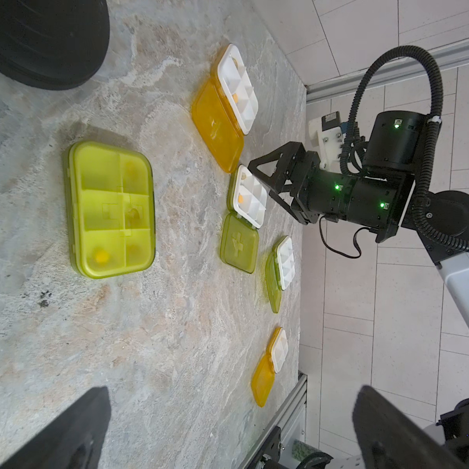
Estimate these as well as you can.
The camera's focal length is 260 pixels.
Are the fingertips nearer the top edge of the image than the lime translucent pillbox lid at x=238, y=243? no
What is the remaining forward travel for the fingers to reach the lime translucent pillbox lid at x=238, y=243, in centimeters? 27.8 cm
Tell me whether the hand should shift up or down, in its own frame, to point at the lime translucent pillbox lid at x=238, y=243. down
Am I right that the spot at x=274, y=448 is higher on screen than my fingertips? no
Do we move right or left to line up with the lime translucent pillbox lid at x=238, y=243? right
